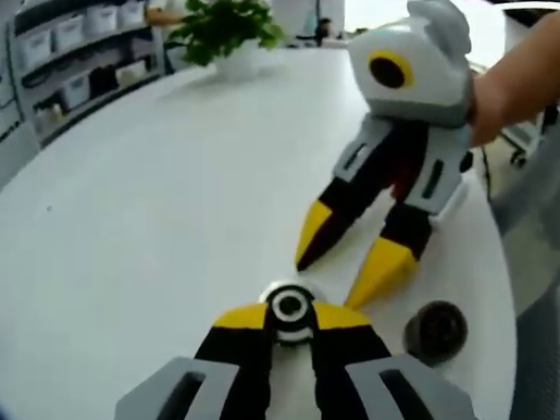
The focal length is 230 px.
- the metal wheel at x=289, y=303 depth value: 5.0 inches.
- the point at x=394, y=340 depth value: 4.7 inches.
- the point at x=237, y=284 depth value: 6.3 inches.
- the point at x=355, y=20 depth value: 132.5 inches.
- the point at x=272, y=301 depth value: 5.0 inches.
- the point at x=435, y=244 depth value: 6.6 inches.
